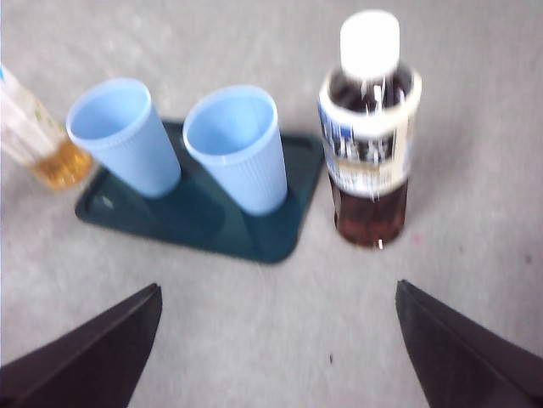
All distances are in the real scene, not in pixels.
Pixel (x=475, y=22) lies at a distance from pixel (x=186, y=43) of about 39.7 cm.
Of pixel (x=475, y=22) and pixel (x=220, y=353), nearest the camera position is pixel (x=220, y=353).
From the camera's viewpoint, the farther of pixel (x=394, y=43) and pixel (x=186, y=43) is pixel (x=186, y=43).
From the viewpoint of this photo, pixel (x=289, y=255) is 36.8 cm away.
The distance from pixel (x=310, y=352) to pixel (x=289, y=255) is 9.0 cm.
Looking through the camera, pixel (x=310, y=352) is about 31.9 cm away.
